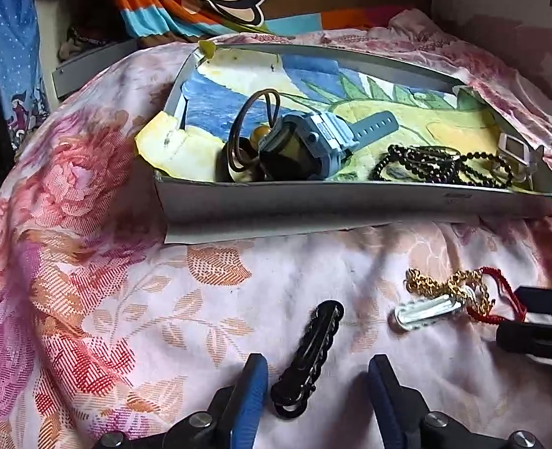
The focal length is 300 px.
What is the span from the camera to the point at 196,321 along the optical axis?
0.402 feet

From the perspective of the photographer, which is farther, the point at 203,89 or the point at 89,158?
the point at 203,89

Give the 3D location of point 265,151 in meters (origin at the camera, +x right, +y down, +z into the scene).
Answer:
(-0.007, -0.043, 0.174)

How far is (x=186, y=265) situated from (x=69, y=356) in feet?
0.233

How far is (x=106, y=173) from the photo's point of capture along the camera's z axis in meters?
0.223

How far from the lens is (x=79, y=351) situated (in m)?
0.095

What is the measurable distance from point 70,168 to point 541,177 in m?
0.456

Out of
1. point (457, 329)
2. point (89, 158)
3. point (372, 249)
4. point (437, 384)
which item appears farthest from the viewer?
point (89, 158)

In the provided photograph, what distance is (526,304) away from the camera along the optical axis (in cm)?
14.2

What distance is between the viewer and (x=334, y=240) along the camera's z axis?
16.8 cm

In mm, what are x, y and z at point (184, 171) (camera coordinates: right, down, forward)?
(-52, -31, 168)

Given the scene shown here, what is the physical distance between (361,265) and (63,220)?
0.209 m

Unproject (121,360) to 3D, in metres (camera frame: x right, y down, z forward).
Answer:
(-0.066, 0.052, 0.106)

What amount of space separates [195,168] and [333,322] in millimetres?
119

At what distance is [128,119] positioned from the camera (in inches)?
10.32

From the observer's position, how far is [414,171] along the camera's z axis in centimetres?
21.0

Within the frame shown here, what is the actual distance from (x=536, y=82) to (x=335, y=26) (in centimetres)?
97.2

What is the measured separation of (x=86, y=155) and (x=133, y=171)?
0.085 meters

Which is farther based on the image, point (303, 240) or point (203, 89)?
point (203, 89)

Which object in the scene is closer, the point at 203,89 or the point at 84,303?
the point at 84,303

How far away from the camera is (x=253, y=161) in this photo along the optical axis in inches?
7.51

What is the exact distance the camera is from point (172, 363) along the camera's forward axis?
0.354 feet

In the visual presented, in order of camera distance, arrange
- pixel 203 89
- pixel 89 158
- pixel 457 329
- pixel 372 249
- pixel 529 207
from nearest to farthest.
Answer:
pixel 457 329, pixel 372 249, pixel 529 207, pixel 89 158, pixel 203 89
